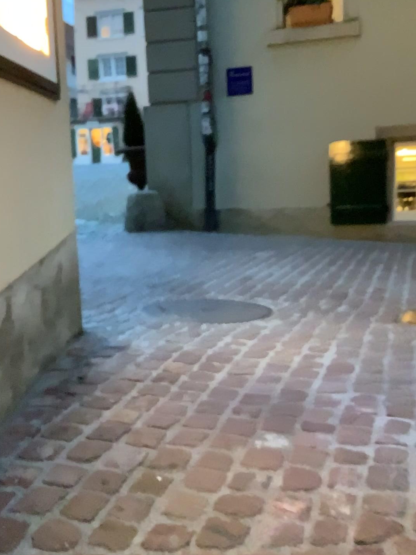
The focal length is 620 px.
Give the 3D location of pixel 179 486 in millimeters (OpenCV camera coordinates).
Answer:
(-67, 493, 1492)

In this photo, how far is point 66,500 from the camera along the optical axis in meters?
1.44

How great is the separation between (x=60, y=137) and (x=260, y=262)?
8.57 feet

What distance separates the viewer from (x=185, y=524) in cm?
134

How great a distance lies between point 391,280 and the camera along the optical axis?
4.21 m

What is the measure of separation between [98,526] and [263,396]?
82 cm

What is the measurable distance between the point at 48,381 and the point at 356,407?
1.02 meters

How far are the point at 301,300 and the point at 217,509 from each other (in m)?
2.28

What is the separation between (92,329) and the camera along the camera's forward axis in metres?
2.81

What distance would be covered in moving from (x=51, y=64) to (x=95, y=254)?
2677 mm

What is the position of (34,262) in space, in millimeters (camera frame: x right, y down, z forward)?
(-605, -52, 2180)

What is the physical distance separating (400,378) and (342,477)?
30.0 inches

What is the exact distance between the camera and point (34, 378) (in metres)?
2.14

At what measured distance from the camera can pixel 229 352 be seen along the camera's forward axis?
2516 millimetres

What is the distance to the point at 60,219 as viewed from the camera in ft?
8.06

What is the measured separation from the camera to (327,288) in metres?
3.93

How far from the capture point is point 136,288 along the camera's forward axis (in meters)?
3.78

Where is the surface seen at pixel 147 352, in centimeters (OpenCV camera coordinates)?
(-24, 30, 250)
